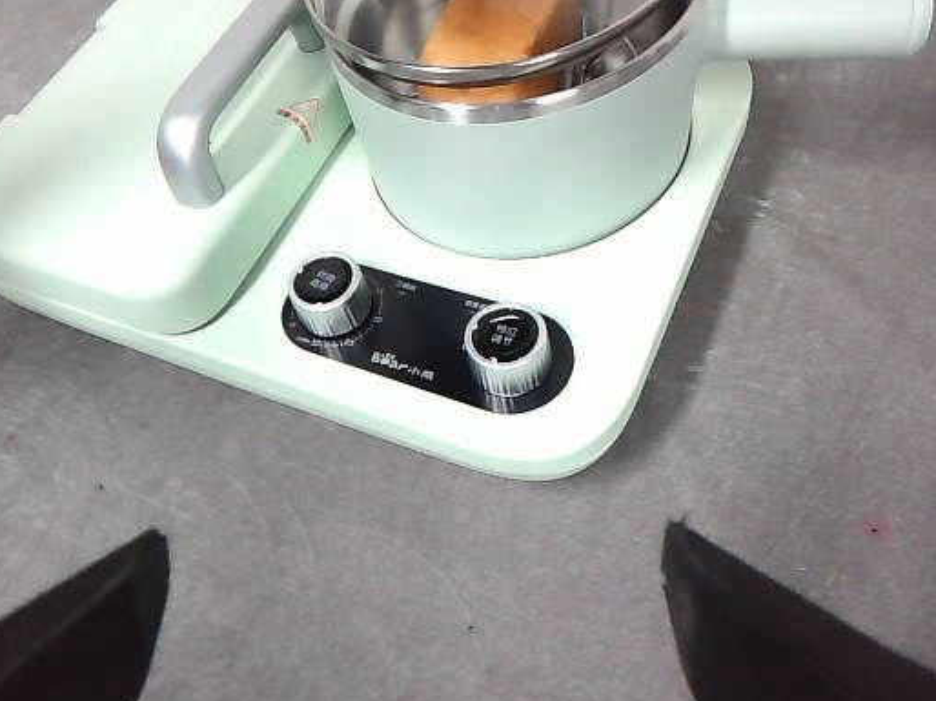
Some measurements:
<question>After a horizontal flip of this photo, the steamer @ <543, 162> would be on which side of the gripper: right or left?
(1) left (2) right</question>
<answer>(1)</answer>
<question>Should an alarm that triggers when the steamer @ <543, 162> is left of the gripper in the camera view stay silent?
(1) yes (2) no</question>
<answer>(1)</answer>
